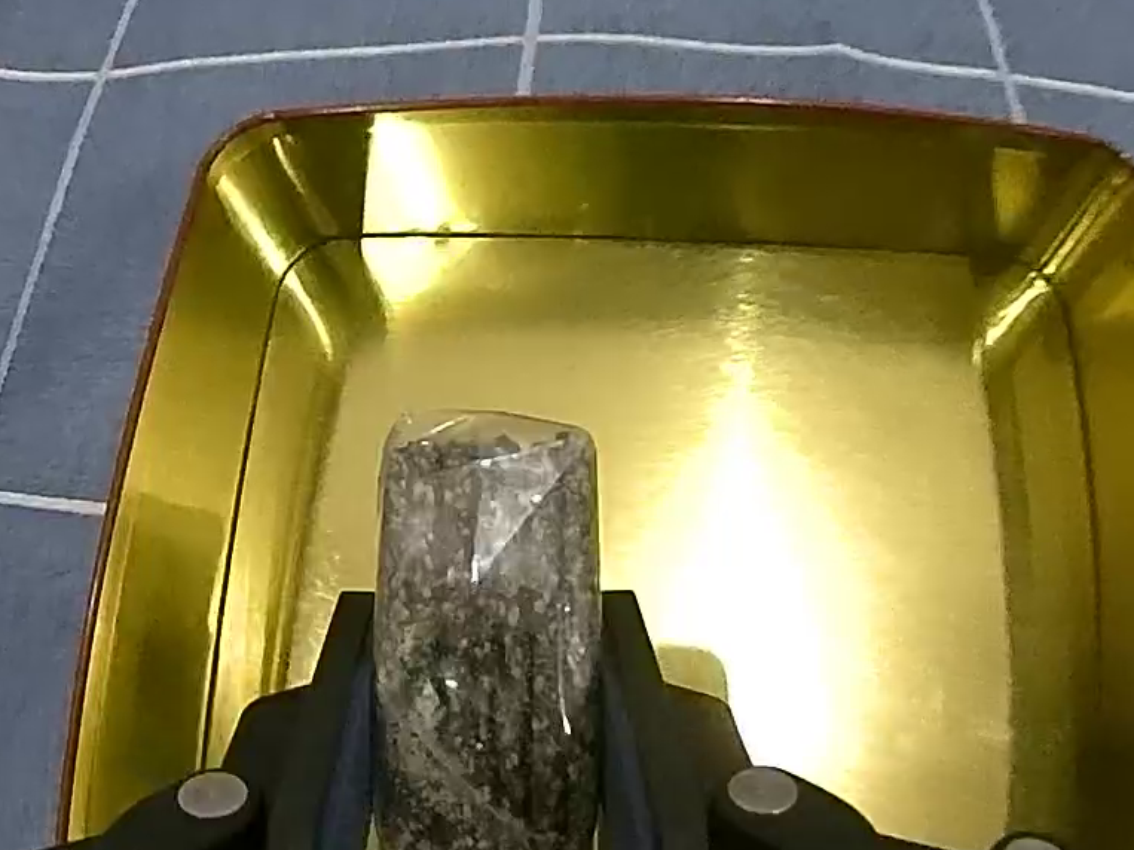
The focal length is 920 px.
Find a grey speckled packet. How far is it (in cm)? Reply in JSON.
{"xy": [489, 507], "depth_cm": 10.6}
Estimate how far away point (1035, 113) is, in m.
0.19
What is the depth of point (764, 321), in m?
0.18
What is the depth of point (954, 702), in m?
0.15
